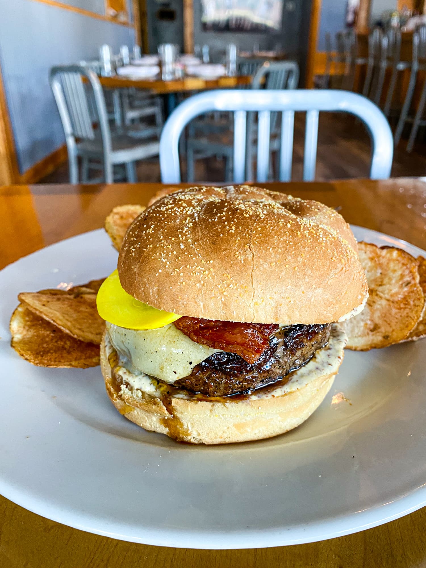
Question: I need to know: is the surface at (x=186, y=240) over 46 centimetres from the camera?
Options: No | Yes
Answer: No

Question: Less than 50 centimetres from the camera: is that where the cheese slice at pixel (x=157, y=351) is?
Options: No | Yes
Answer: Yes

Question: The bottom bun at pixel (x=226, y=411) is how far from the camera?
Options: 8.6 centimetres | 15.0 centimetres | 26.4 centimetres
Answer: 26.4 centimetres

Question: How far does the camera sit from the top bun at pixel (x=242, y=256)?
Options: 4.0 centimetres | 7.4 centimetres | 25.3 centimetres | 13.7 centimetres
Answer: 25.3 centimetres

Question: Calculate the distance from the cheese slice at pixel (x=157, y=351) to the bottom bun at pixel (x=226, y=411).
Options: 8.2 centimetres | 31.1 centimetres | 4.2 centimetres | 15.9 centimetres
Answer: 4.2 centimetres

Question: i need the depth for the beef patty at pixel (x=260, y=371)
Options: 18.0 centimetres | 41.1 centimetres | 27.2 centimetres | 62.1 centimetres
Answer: 27.2 centimetres

